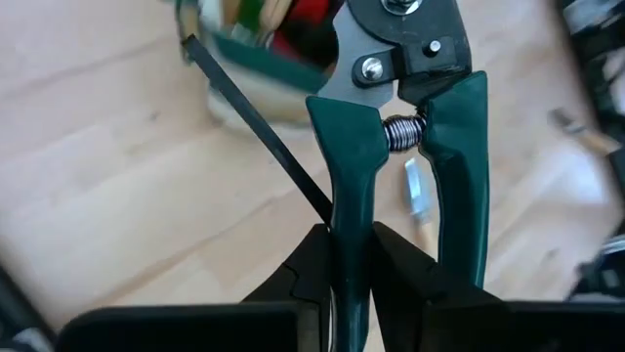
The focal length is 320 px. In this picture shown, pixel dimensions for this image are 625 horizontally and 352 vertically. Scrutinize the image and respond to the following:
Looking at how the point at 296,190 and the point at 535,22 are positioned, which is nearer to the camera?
the point at 296,190

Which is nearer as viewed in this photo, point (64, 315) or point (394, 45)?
point (394, 45)

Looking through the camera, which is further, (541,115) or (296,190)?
(541,115)

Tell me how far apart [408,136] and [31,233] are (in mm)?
296

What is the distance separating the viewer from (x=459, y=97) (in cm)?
8.8

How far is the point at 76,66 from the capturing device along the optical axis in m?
0.26

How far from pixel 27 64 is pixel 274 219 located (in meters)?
0.24

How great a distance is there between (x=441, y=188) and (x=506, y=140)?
0.48 metres

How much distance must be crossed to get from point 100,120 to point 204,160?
0.09m

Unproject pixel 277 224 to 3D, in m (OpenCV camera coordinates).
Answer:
(-0.039, 0.047, 0.330)

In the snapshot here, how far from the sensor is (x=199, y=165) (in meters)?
0.30

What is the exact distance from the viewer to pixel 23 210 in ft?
0.79

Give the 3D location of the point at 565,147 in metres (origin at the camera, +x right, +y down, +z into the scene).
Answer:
(0.456, -0.058, 0.569)

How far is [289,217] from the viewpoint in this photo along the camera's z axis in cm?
33.6

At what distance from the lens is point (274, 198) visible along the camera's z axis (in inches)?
12.99

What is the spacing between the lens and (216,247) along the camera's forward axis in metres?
0.30

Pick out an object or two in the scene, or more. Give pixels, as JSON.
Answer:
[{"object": "pruning shears", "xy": [405, 116]}]

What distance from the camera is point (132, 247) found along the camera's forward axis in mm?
272
